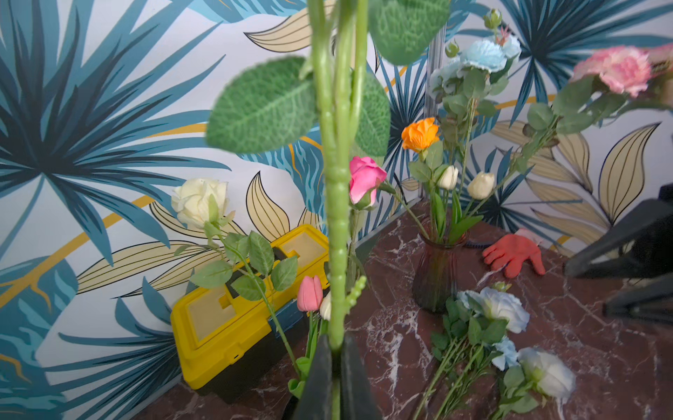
* **Euclidean distance the spot at (70, 74) to the spot at (530, 211) (cm):** 105.3
* **Euclidean distance the spot at (267, 113) to the spot at (566, 134) (cm):** 47.7
* **Euclidean distance the spot at (164, 282) to the spot at (105, 374) (cm):** 19.5
* **the spot at (164, 282) depth (cm):** 47.7
* **the spot at (267, 113) observed depth (cm):** 6.9
* **camera depth of the spot at (592, 262) (cm):** 20.0
